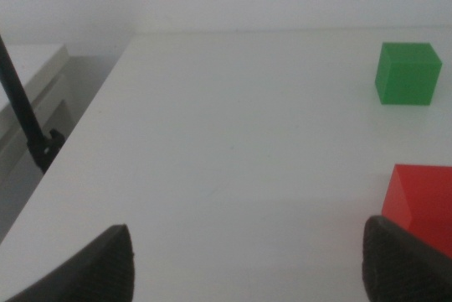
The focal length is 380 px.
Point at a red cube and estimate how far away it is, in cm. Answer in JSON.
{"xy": [440, 212], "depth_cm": 22.2}
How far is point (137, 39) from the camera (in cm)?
61.7
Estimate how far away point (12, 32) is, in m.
0.61
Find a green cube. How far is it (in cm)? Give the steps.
Location: (407, 72)
Opposite edges: (408, 105), (409, 43)
Apparent span = sqrt((409 - 408)^2 + (105 - 43)^2) = 62 px
Physical span ≈ 6.8 cm
Depth = focal length * physical span / apparent span = 380 * 6.8 / 62 = 41.7 cm
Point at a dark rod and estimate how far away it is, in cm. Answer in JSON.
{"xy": [13, 93], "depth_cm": 36.3}
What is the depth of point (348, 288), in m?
0.25
